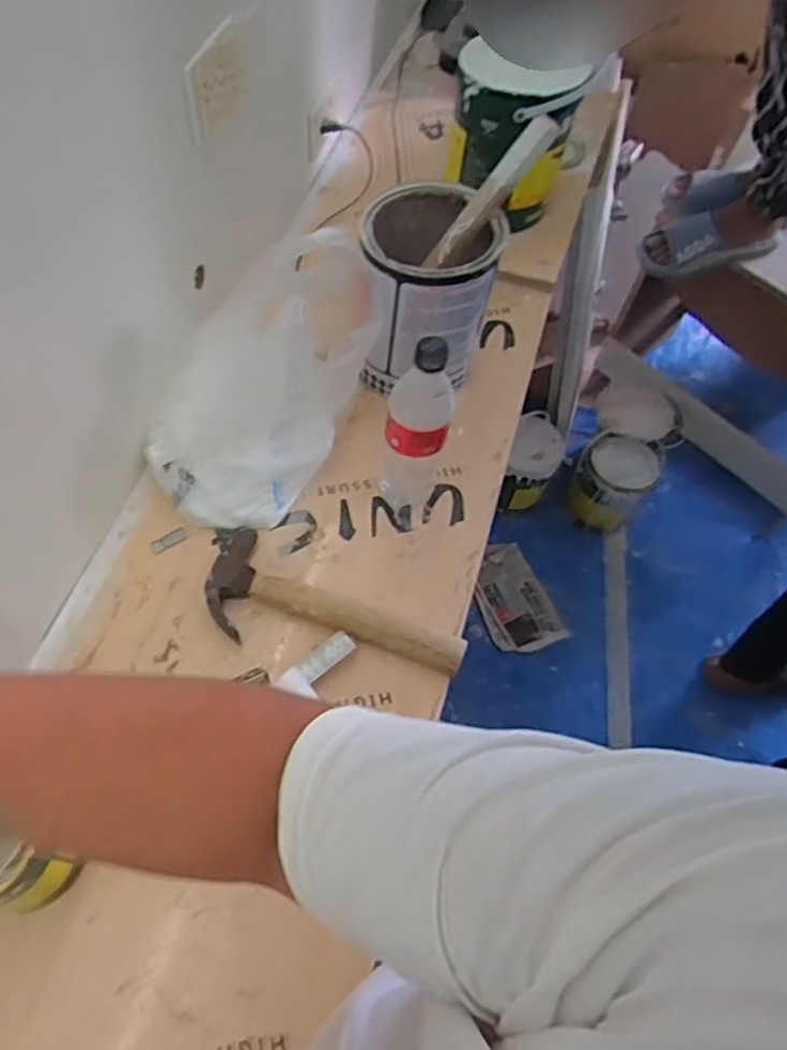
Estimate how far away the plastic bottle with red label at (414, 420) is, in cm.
69.8
